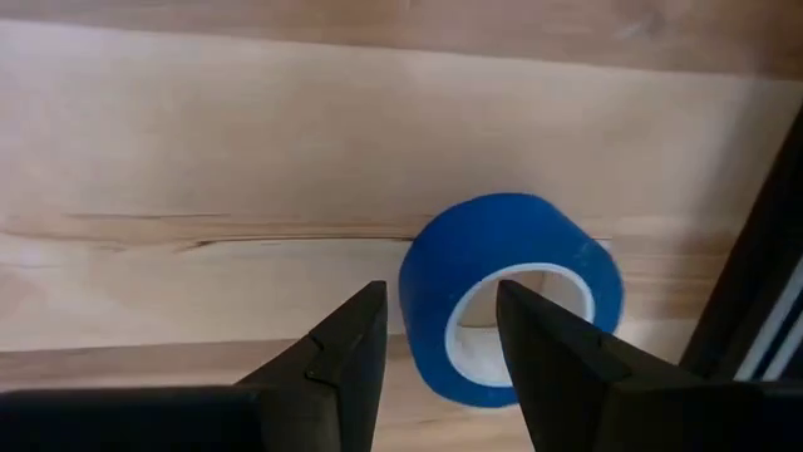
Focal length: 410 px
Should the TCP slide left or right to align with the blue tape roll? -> Right.
